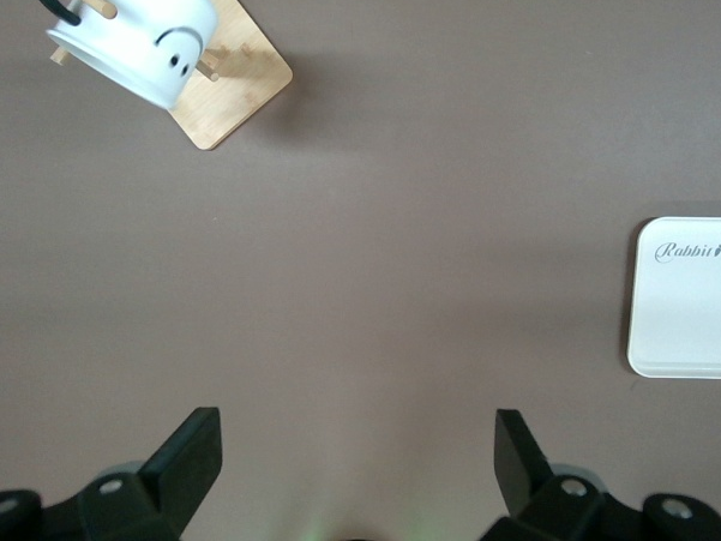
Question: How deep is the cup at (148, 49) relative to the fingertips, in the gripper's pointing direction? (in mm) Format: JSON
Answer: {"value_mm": 171}

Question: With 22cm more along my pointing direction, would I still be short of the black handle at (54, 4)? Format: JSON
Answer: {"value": false}

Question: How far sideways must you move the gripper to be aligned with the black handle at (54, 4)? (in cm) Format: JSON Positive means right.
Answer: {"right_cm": -20.4}

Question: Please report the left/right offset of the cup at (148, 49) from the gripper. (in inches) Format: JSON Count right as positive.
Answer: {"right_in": -6.1}

